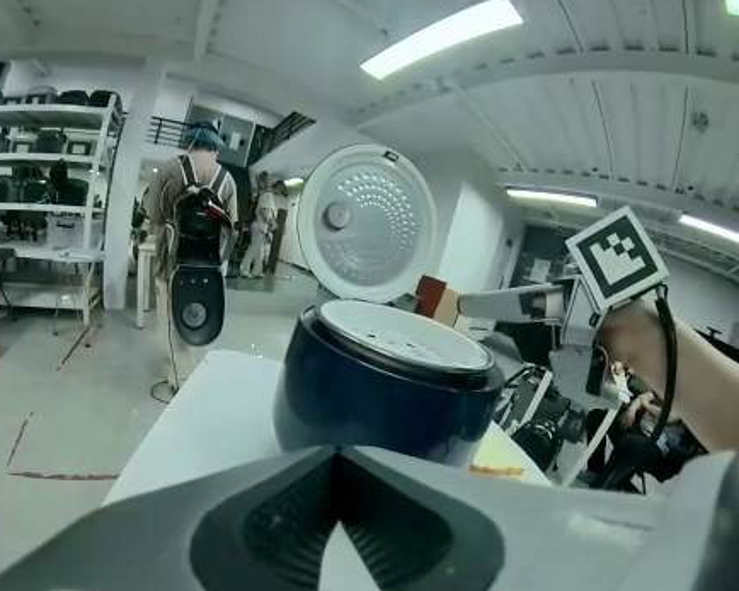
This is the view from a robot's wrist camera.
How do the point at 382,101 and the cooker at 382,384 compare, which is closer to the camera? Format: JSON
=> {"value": "cooker at 382,384"}
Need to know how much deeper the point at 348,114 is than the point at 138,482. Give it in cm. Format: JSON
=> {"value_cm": 284.3}
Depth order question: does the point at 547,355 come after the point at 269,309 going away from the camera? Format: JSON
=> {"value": false}
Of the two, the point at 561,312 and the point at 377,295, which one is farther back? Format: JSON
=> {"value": "point at 377,295"}
